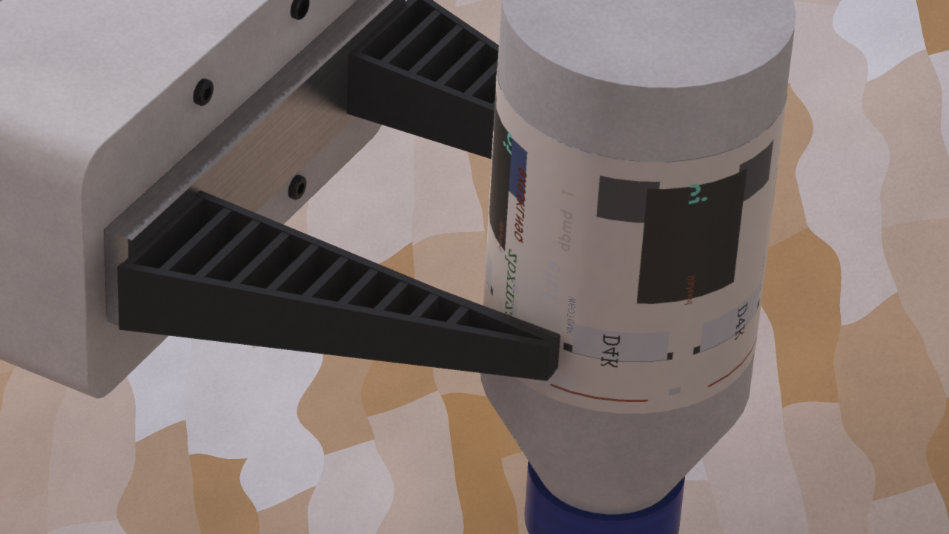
Input: Between the surface at (460,517) and the surface at (239,101), which is further from where the shot was taken?
A) the surface at (460,517)
B) the surface at (239,101)
Output: A) the surface at (460,517)
Input: Between the bottle seen at (632,240) and the surface at (458,40), which is further from where the shot was taken?
A) the surface at (458,40)
B) the bottle seen at (632,240)
Output: A) the surface at (458,40)
Input: Between the surface at (536,529) and the surface at (457,177), which is further from where the shot was taken?
A) the surface at (536,529)
B) the surface at (457,177)
Output: B) the surface at (457,177)
Input: Tell me how far into the scene the surface at (358,149) sits, measured from the camera.
A) 95.9 cm
B) 67.3 cm
C) 47.3 cm
D) 33.2 cm
Output: B) 67.3 cm
Input: What's the depth to the surface at (623,491)?
A) 60.5 cm
B) 30.9 cm
C) 232.0 cm
D) 118.5 cm
Output: A) 60.5 cm
Input: How much distance lies between the bottle seen at (632,240) and the surface at (358,149), point to point?
A) 43.4 cm
B) 12.4 cm
C) 23.2 cm
D) 81.1 cm
Output: B) 12.4 cm
